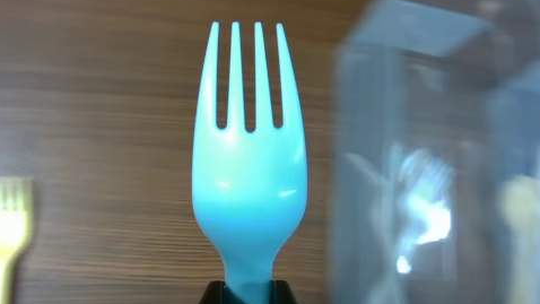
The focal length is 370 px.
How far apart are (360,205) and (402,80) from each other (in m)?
0.127

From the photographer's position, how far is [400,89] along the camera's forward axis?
0.350m

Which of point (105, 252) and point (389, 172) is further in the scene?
point (389, 172)

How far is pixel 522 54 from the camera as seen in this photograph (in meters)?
0.298

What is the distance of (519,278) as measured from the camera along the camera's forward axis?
33.8cm

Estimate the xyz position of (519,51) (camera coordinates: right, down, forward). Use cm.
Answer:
(19.6, -7.9, 30.0)

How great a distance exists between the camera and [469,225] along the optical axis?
338mm

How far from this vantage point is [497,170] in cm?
36.0

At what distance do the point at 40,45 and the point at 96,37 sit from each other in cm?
4.1

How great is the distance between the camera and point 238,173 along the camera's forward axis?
3.39 inches

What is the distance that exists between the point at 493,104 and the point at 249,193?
0.371 meters

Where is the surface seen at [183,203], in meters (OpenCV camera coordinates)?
(-0.066, 0.040, 0.274)

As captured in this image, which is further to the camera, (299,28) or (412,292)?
(299,28)

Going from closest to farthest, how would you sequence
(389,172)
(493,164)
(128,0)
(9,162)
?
1. (9,162)
2. (128,0)
3. (389,172)
4. (493,164)

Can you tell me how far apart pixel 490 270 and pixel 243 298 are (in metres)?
0.329

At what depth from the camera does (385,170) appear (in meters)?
0.327

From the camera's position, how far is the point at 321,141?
0.317m

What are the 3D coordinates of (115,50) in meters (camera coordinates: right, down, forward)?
(-0.122, -0.080, 0.286)

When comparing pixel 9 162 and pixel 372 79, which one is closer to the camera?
pixel 9 162

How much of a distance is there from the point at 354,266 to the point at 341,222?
3.7 cm

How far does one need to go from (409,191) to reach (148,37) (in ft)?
0.845

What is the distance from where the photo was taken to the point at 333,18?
348 millimetres

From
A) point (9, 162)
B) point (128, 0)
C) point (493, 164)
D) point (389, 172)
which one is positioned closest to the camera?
point (9, 162)
